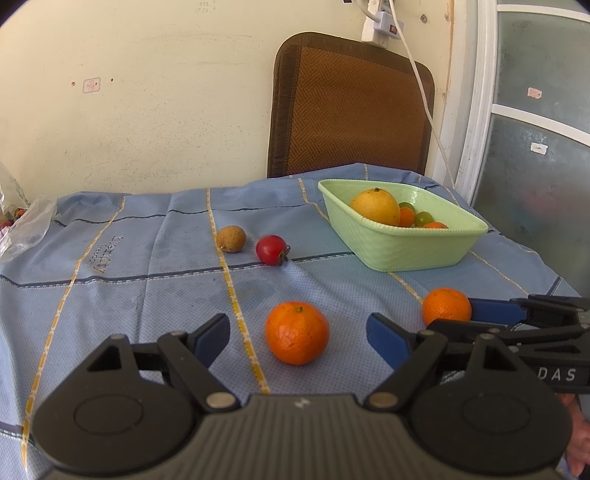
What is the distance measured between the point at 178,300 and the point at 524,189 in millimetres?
624

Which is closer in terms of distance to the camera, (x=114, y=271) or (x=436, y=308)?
(x=436, y=308)

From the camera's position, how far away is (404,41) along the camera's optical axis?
0.339 meters

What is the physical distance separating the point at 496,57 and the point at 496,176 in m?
0.288

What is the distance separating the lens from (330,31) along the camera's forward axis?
0.381 metres

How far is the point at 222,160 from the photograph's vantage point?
449 millimetres

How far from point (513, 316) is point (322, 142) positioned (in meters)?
0.423

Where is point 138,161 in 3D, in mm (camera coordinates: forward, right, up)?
(390, -277, 156)

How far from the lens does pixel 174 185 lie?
437 mm

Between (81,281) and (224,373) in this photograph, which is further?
(81,281)

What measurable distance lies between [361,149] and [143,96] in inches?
16.44

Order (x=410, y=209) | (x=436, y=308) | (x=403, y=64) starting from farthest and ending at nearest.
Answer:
(x=403, y=64), (x=410, y=209), (x=436, y=308)

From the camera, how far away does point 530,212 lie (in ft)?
1.368

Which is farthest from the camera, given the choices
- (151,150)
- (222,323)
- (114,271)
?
(151,150)

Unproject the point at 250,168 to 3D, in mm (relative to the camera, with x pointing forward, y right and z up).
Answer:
(476, -93, 153)

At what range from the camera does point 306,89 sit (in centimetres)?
41.1

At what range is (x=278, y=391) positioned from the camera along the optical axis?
0.456 feet

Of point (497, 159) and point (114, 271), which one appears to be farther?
point (497, 159)

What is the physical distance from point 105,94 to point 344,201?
429 millimetres

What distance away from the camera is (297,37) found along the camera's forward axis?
1.162 ft

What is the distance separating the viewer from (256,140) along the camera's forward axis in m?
0.452

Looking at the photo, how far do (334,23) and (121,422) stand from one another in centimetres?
57.9

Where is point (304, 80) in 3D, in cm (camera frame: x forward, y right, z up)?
(39.9, 0.4, 29.3)
